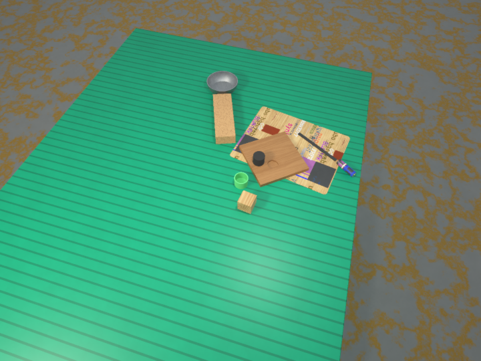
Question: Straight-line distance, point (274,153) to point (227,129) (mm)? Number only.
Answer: 185

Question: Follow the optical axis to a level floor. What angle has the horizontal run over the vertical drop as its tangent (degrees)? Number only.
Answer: 34

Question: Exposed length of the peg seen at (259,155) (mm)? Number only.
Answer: 32

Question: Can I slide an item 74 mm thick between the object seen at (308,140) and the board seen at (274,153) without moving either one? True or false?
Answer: false

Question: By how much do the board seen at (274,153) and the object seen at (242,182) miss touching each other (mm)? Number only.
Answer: 30

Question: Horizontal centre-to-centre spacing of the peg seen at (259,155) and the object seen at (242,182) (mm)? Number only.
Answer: 98

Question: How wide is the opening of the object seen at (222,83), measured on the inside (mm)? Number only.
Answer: 117

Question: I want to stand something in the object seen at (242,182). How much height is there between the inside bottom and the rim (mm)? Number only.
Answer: 26

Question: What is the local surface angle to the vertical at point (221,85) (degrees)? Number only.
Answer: 90

